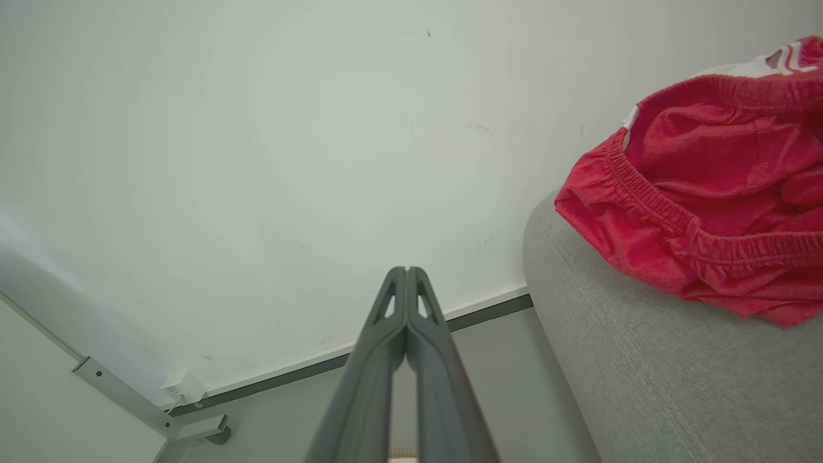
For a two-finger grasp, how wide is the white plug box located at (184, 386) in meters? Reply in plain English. It measures about 0.112 metres.
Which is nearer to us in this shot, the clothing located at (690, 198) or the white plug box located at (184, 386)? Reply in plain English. the clothing
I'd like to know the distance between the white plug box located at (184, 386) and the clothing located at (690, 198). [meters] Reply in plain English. Close to 1.182 metres.
